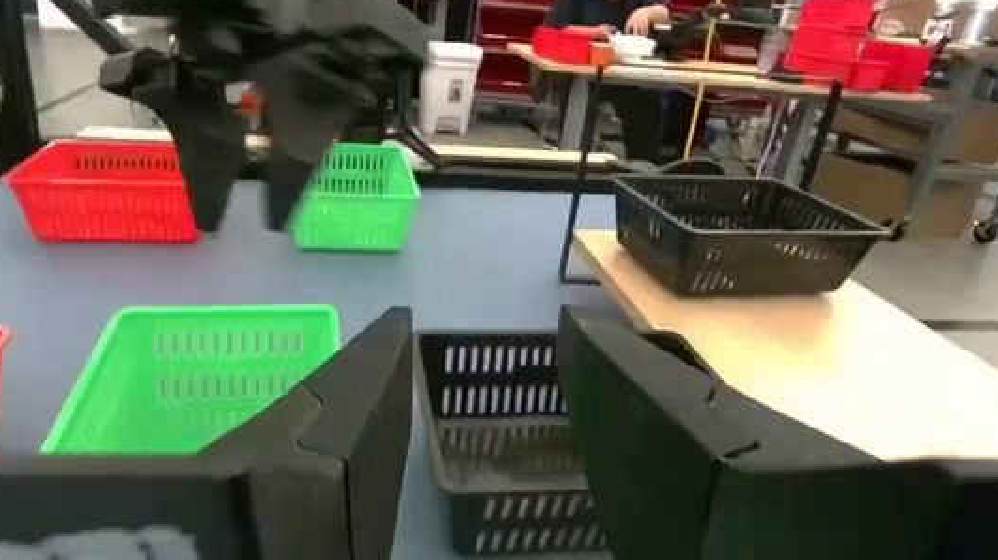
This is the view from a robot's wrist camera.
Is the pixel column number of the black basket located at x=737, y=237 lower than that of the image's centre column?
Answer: no
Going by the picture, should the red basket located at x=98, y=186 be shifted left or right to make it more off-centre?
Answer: left
